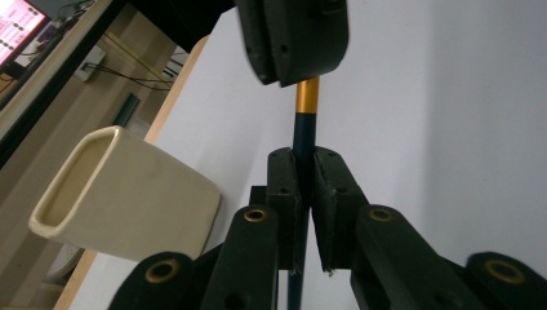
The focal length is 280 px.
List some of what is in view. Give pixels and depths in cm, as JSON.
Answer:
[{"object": "thin brush", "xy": [306, 125], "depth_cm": 8.8}, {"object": "cup", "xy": [121, 194], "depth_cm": 18.3}]

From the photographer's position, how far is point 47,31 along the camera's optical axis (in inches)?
54.86

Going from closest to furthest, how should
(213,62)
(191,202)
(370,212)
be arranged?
1. (370,212)
2. (191,202)
3. (213,62)

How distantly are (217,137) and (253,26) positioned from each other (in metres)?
0.242

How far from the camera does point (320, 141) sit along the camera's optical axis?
0.226 metres

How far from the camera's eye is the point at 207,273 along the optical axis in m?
0.065

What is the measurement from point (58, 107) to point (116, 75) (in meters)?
0.299

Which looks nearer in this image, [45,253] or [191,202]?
[191,202]

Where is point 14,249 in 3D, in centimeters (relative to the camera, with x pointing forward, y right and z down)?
(107.0, -99.6, 36.4)

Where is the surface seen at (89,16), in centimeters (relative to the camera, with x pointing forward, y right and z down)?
(121.5, -80.7, -60.8)

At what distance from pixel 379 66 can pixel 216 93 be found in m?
0.221

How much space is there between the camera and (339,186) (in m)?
0.076

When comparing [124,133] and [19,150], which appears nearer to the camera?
[124,133]

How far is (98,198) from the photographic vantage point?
0.173 meters

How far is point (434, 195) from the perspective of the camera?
15.6cm

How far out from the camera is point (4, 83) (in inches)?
54.19

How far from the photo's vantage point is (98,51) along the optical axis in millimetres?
1268

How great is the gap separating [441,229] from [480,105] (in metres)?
0.080
